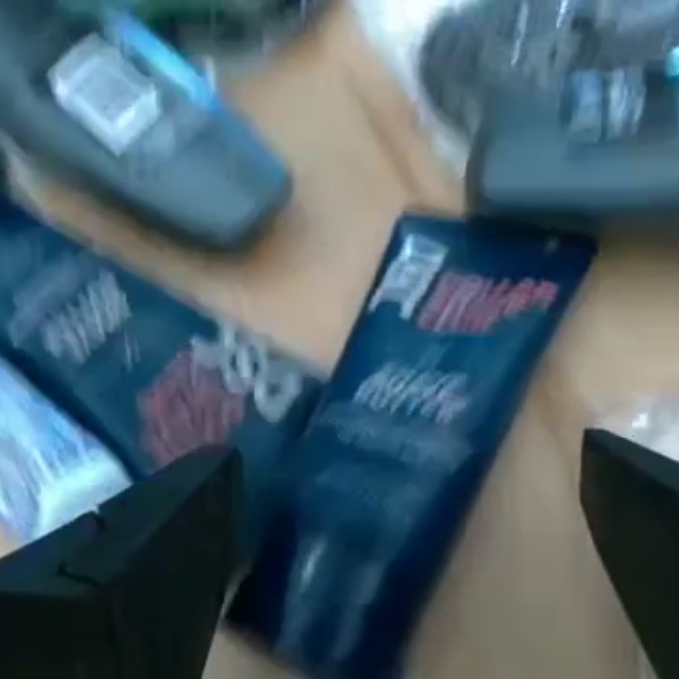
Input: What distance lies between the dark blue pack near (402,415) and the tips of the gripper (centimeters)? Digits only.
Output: 0.7
